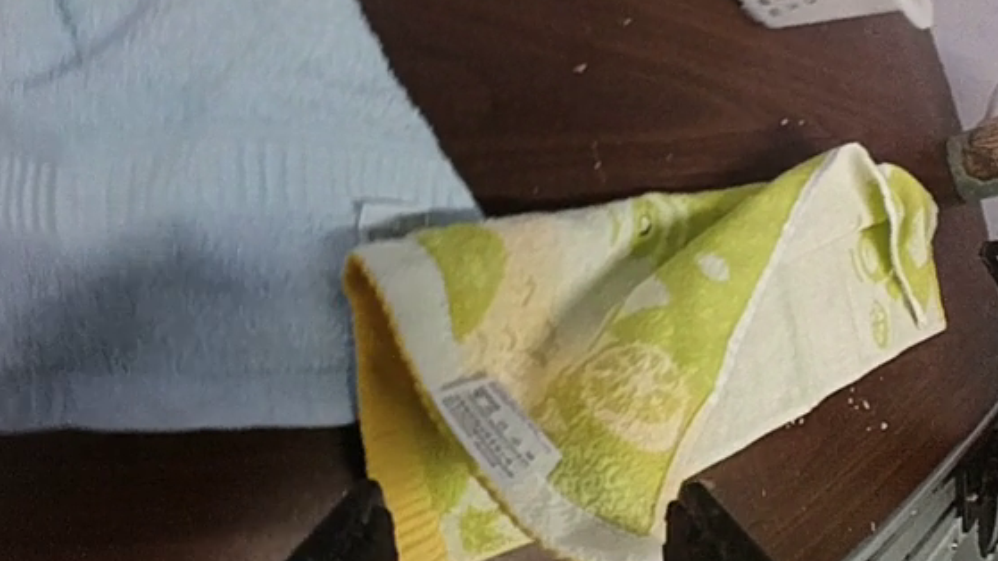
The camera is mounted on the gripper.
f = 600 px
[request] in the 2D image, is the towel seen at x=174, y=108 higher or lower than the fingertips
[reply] Higher
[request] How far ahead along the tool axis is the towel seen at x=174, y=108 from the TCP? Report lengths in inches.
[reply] 2.4 inches
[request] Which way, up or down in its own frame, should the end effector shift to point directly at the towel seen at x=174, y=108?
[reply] Up
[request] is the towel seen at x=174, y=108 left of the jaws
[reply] Yes
